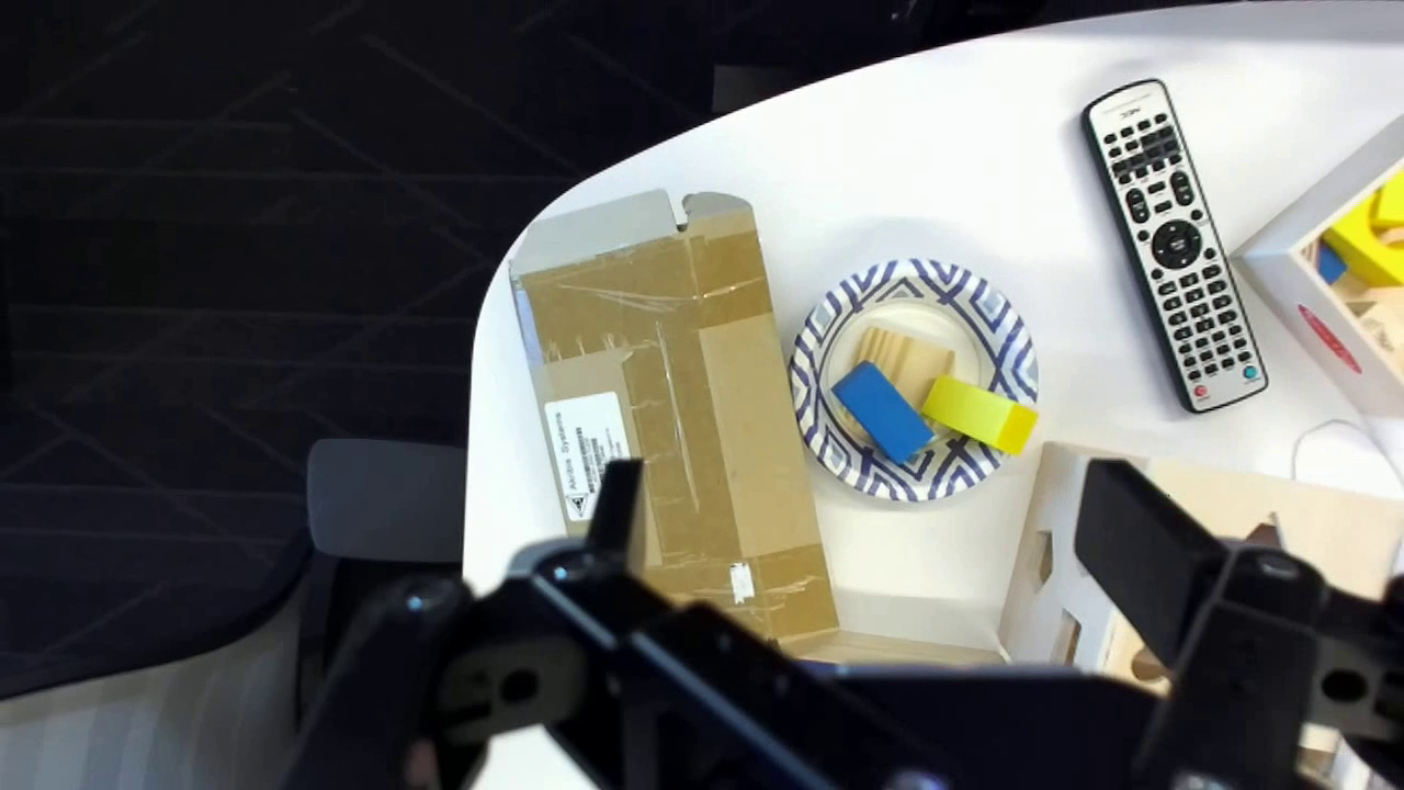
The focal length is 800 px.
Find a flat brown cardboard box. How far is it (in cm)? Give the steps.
Pixel: (684, 417)
Endpoints: (551, 455), (792, 403)
Span in pixels = sqrt((792 - 551)^2 + (455 - 403)^2) = 247 px
Real span ≈ 15.6 cm
Depth = focal length * real span / span in pixels = 800 * 15.6 / 247 = 50.5 cm
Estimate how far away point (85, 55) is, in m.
1.371
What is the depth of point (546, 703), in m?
0.116
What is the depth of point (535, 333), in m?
0.499
